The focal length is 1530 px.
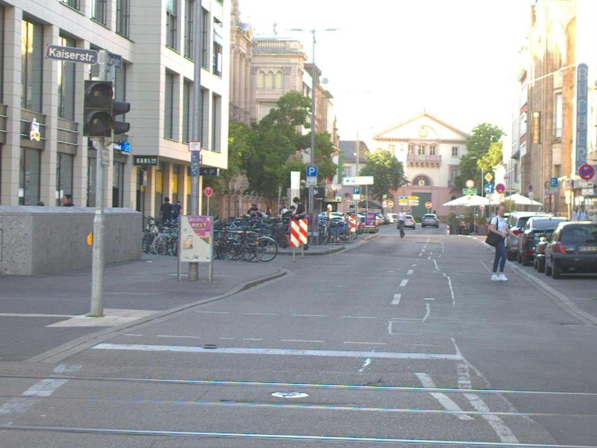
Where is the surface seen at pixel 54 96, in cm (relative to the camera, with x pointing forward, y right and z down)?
(5687, -914, -474)

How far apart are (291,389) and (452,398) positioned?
4.72 feet

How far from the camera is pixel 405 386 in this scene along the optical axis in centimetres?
1407

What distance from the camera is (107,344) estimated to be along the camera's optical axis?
56.0 feet

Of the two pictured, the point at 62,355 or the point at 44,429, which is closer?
the point at 44,429

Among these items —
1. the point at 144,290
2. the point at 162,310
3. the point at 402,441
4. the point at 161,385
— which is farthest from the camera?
the point at 144,290

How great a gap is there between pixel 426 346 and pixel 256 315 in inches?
206

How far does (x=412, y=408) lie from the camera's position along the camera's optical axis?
12822mm

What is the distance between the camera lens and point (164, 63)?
7163 cm

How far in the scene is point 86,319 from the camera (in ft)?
68.0

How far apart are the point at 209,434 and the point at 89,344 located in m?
6.40

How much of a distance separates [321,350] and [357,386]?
11.0 ft

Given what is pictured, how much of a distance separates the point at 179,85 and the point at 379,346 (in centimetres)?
5505

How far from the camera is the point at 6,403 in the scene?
12.4m

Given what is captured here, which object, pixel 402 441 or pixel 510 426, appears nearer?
pixel 402 441

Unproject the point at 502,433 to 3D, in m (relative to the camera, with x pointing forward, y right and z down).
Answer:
(11.41, 1.52, 1.55)

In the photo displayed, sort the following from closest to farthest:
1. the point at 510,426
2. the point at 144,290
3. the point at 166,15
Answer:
the point at 510,426 → the point at 144,290 → the point at 166,15

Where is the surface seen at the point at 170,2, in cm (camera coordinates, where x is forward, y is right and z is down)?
(7158, -603, -1032)

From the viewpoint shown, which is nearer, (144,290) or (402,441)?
(402,441)

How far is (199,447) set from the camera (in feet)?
34.1

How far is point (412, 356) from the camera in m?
17.2

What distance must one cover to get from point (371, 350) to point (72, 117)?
41.5 m

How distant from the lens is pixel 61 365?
49.9ft
